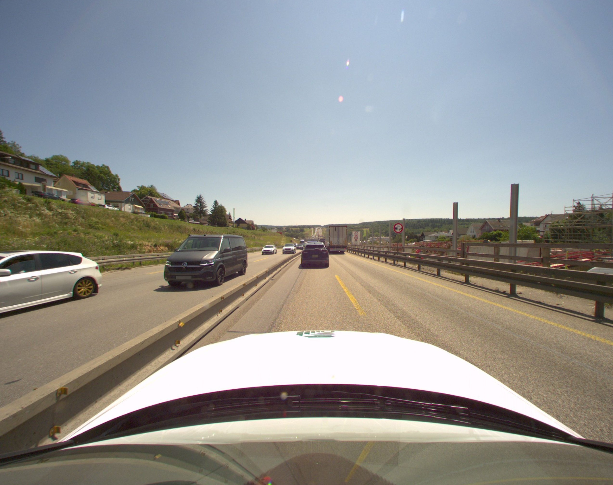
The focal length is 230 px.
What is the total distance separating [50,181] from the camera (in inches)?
2250

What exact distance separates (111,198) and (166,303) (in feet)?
307

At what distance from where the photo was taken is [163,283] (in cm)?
963

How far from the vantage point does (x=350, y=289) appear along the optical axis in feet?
25.2

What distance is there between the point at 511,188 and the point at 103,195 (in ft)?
297

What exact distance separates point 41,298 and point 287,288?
6.22 m

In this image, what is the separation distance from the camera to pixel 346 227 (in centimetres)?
3256

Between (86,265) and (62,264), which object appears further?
(86,265)

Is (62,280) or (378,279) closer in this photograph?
(62,280)

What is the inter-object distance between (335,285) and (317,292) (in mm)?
1482

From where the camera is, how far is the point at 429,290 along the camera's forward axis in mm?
7209

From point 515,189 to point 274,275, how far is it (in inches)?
505

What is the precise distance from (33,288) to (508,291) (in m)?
12.5

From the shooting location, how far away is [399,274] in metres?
11.0

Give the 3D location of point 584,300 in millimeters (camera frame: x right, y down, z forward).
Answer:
(6451, 1315, 5213)

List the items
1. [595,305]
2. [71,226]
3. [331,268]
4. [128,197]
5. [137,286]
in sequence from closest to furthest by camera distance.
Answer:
1. [595,305]
2. [137,286]
3. [331,268]
4. [71,226]
5. [128,197]

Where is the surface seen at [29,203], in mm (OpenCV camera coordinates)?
(-32947, -4528, 28724)

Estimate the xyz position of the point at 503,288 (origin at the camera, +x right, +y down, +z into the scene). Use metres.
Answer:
(6.27, 1.44, 7.22)

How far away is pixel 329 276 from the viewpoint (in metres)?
10.5

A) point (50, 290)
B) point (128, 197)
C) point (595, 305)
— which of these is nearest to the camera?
point (595, 305)

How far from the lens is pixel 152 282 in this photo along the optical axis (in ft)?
32.8

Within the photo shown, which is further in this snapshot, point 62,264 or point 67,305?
point 62,264

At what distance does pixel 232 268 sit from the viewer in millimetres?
10138
